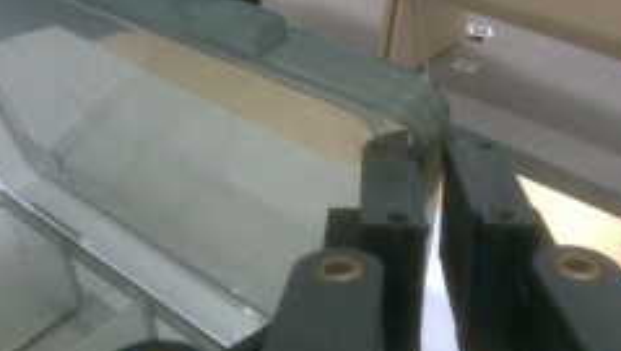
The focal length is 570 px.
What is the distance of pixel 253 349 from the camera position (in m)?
0.068

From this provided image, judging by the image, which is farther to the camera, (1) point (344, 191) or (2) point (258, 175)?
(2) point (258, 175)

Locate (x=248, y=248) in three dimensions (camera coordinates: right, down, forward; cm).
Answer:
(-2.1, 2.6, 20.7)

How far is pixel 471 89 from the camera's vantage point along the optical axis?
1.885 meters

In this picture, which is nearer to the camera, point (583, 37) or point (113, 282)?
point (113, 282)

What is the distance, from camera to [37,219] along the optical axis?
0.804 ft

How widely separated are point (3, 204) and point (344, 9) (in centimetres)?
225.0

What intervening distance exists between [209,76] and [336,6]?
234.3 cm

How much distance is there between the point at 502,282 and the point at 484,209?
10mm

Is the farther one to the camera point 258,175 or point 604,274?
point 258,175

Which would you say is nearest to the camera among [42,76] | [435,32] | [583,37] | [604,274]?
[604,274]

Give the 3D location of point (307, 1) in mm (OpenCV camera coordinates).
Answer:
(-6, -752, 2414)

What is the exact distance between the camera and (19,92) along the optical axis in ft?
0.755

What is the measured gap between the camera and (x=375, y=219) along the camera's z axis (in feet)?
0.256

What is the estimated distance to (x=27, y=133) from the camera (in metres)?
0.252

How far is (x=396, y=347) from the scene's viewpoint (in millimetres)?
82

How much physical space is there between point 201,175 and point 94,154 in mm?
60

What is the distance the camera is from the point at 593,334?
2.19 inches

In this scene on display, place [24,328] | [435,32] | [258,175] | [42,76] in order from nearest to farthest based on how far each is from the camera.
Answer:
[258,175], [42,76], [24,328], [435,32]

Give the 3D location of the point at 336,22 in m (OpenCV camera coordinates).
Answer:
(0.109, -0.619, 2.250)

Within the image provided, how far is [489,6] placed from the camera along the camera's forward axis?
1.529m

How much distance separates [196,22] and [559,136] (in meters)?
1.743
